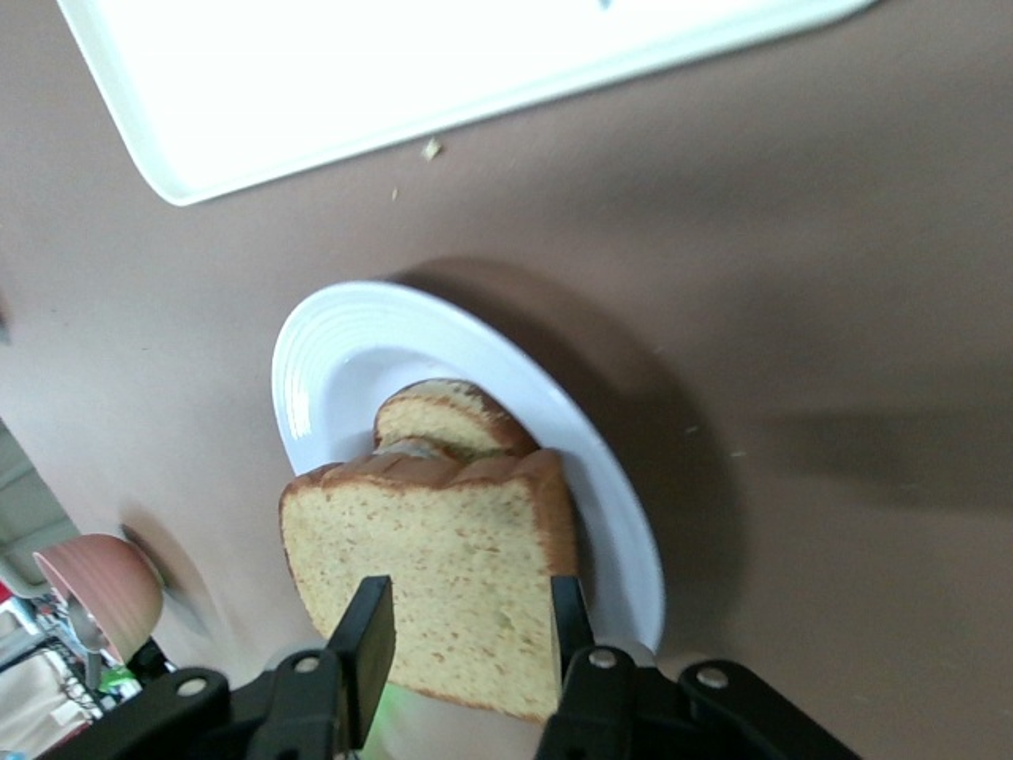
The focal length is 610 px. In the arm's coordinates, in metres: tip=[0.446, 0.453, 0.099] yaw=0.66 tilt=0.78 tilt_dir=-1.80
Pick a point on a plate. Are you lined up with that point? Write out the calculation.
Plate: pixel (356, 341)
Where the gripper would land, going straight down: (594, 471)
Error right in the picture ~ -0.114 m
Error up in the picture ~ 0.014 m
Picture right, in the arm's axes = (cos(yaw), sin(yaw)) = (cos(0.66), sin(0.66)) = (0.790, 0.613)
Picture up, in the arm's axes = (-sin(yaw), cos(yaw)) = (-0.613, 0.790)
Move = error right * picture right + error up * picture up = -0.114 * (0.790, 0.613) + 0.014 * (-0.613, 0.790) = (-0.099, -0.059) m
Target = tip + move = (0.446, 0.453) + (-0.099, -0.059) = (0.347, 0.394) m
Distance to move = sqrt((-0.099)**2 + (-0.059)**2) = 0.115 m
Lined up (within 0.02 m)? 0.115 >= 0.02, so no
